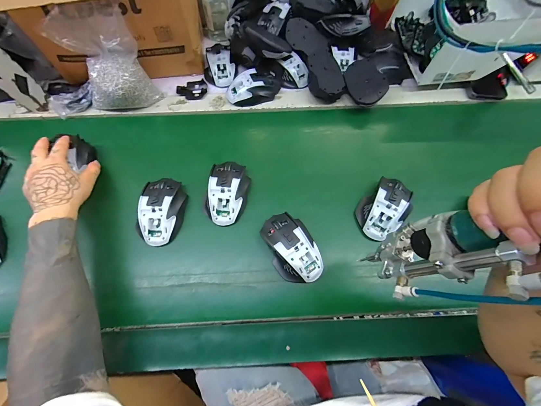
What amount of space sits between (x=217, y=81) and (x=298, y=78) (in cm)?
17.8

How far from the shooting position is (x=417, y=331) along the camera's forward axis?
1.156 ft

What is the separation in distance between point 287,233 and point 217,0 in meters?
0.564

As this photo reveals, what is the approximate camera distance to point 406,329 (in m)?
0.355

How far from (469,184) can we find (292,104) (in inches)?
18.13

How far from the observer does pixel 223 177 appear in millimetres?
415

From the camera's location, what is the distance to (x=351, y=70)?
20.28 inches

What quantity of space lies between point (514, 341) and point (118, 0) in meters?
0.704

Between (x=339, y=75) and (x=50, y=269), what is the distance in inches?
23.02

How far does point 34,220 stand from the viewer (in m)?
0.322

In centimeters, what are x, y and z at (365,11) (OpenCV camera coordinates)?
(21.6, -43.9, 55.9)

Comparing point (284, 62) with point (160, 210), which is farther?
point (284, 62)

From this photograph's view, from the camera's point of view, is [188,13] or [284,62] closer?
[188,13]

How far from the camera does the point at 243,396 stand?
38.4cm

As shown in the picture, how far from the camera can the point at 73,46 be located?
41.6 cm

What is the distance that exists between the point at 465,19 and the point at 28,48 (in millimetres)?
848

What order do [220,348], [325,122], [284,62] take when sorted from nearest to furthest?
[220,348], [284,62], [325,122]

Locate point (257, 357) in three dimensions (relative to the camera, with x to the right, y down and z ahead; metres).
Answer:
(-0.018, 0.215, 0.343)

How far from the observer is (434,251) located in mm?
199

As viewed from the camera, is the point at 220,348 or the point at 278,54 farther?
the point at 278,54

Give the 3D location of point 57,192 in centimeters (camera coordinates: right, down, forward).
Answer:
(-30.9, -1.6, 34.6)

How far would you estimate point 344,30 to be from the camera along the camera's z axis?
530 mm

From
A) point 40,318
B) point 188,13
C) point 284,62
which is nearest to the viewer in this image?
point 40,318
